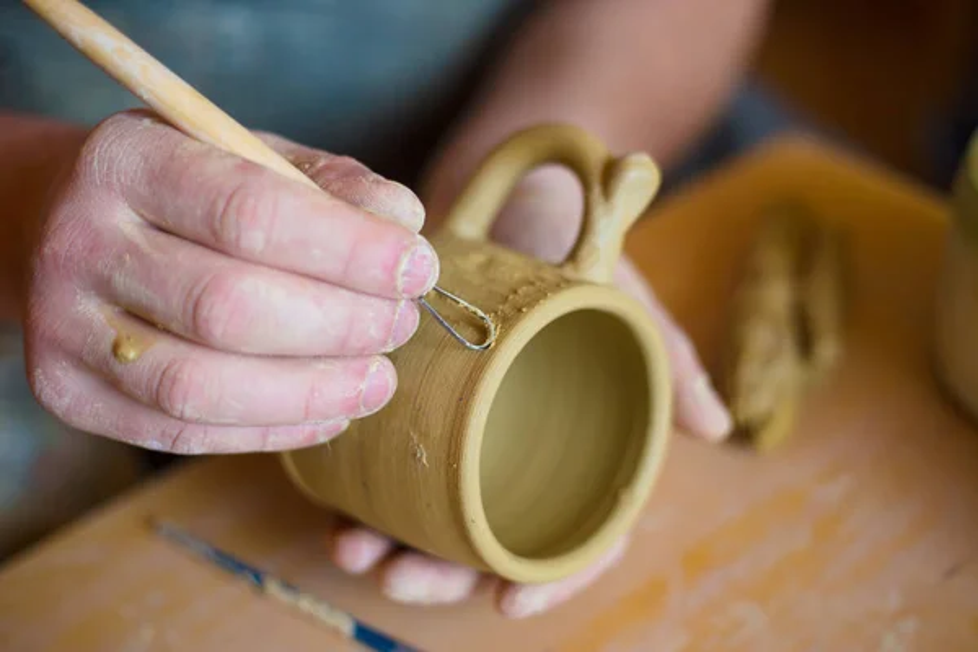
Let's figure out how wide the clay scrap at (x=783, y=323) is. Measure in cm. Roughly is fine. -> 4cm
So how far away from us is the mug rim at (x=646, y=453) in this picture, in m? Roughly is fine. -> 0.43m
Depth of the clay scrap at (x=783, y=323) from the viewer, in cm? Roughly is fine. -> 52cm
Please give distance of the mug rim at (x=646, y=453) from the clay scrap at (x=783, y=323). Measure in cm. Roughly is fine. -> 11cm
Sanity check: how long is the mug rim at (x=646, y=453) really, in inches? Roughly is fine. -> 3in
